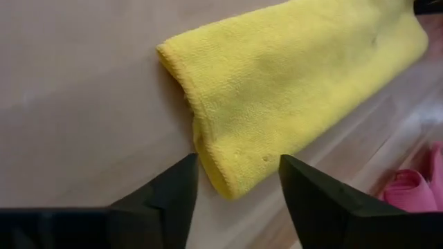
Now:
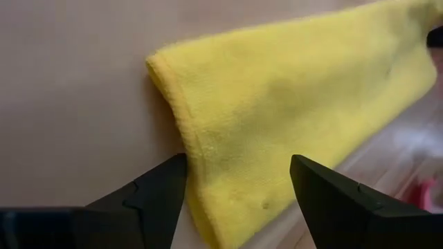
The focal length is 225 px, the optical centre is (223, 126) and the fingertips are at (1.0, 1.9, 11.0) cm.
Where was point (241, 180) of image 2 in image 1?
[242, 138]
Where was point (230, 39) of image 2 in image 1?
[222, 24]
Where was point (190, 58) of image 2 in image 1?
[190, 43]
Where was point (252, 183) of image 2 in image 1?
[252, 141]
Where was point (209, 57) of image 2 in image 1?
[205, 41]
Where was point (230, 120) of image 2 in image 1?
[226, 88]
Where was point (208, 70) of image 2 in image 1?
[205, 51]
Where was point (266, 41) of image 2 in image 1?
[252, 26]
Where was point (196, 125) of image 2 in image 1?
[200, 93]
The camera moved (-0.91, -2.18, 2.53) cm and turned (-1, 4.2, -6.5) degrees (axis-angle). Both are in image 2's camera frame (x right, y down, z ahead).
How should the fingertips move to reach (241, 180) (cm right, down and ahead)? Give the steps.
In image 1: (242, 138)
Lens distortion: small
Corrected for the turn = (242, 138) rotated by (1, -4.2, 6.5) degrees = (224, 135)
Disparity in y = 135 - 180 = -45 px
Pixels from centre = 135 - 126 = 9 px
Depth = (focal length × move down - pixels from centre × move ahead) / disparity = (225 × (-2.18) - 9 × 2.53) / (-45) = (-490.5 - 22.77) / (-45) = -513.27 / (-45) = 11.4 cm
Right of the camera = (x - centre x) × depth / focal length = (241 - 223) × 11.4 / 225 = 0.9 cm
Down from the camera = (y - centre y) × depth / focal length = (180 - 126) × 11.4 / 225 = 2.7 cm
Offset = (right, down, depth) - fingertips = (0.9, 2.7, 11.4) - (1.0, 1.9, 11.0) = (-0.1, 0.8, 0.4) cm
Would closing now pinch that exact spot? yes
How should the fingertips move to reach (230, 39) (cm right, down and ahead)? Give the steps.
In image 1: (222, 24)
Lens distortion: small
Corrected for the turn = (222, 24) rotated by (1, -4.2, 6.5) degrees = (217, 19)
Disparity in y = 19 - 39 = -20 px
Pixels from centre = 19 - 126 = -107 px
Depth = (focal length × move down - pixels from centre × move ahead) / disparity = (225 × (-2.18) - (-107) × 2.53) / (-20) = (-490.5 - (-270.71)) / (-20) = -219.79 / (-20) = 11.0 cm
Right of the camera = (x - centre x) × depth / focal length = (230 - 223) × 11.0 / 225 = 0.3 cm
Down from the camera = (y - centre y) × depth / focal length = (39 - 126) × 11.0 / 225 = -4.3 cm
Offset = (right, down, depth) - fingertips = (0.3, -4.3, 11.0) - (1.0, 1.9, 11.0) = (-0.7, -6.2, 0.0) cm
Would closing now pinch that exact spot? no
